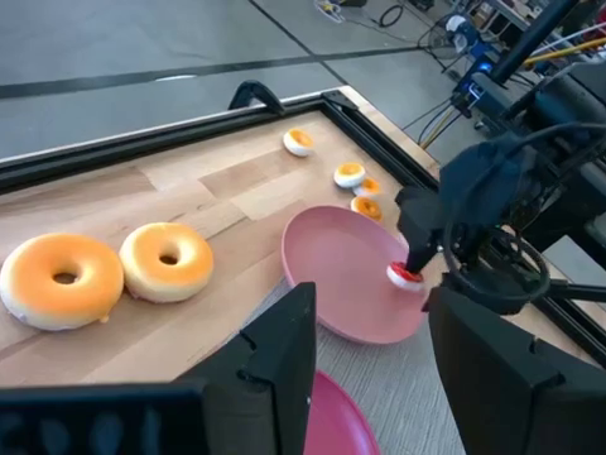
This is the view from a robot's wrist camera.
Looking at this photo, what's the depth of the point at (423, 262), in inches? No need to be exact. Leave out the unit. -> 19
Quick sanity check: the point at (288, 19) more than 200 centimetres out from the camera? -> Yes
